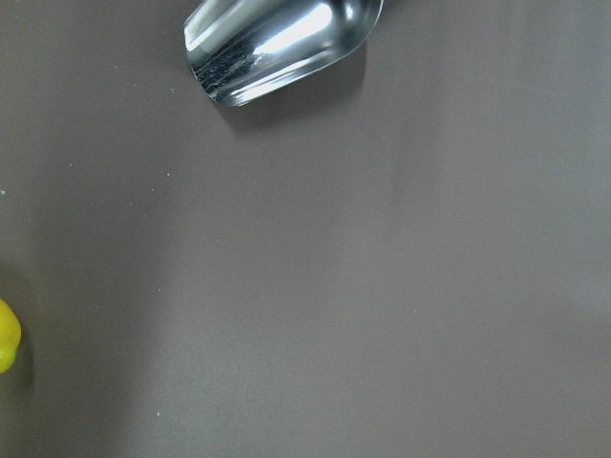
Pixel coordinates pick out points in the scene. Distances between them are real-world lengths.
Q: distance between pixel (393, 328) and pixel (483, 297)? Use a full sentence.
The actual distance between pixel (393, 328) and pixel (483, 297) is close to 3.1 in.
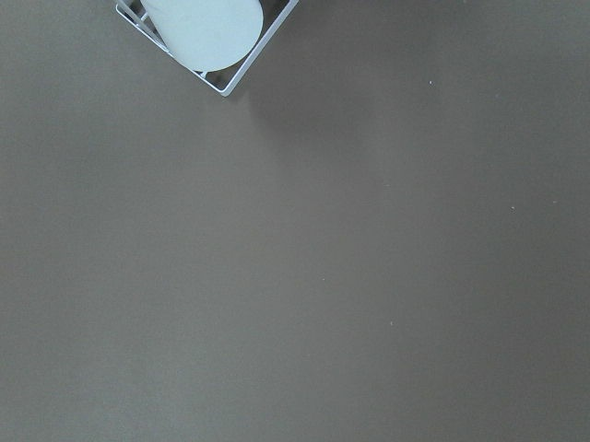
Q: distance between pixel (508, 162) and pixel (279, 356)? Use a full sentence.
The actual distance between pixel (508, 162) and pixel (279, 356) is close to 10.7 in.
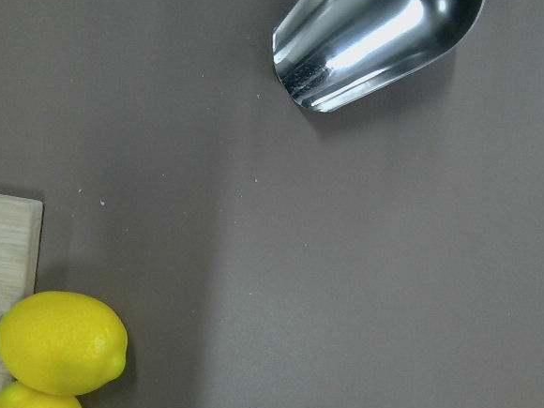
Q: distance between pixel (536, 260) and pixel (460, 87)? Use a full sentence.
The actual distance between pixel (536, 260) and pixel (460, 87) is close to 5.7 in.
